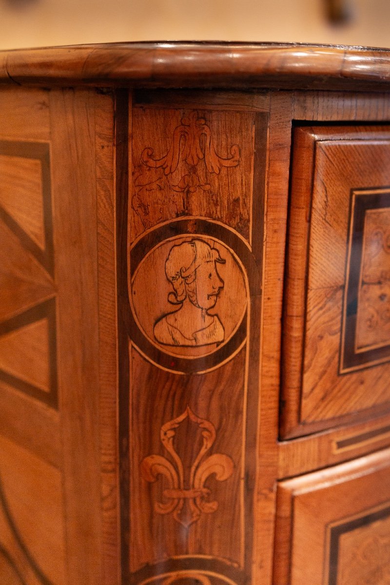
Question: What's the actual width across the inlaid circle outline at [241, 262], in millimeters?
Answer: 99 millimeters

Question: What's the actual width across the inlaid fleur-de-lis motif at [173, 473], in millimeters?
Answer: 59 millimeters

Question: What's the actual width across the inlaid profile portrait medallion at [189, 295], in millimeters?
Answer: 76 millimeters

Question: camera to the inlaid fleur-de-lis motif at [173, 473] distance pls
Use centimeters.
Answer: 55 centimeters

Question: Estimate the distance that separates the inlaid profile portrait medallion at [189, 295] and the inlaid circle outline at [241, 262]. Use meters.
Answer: 0.04 meters

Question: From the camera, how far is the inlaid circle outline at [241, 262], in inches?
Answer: 21 inches

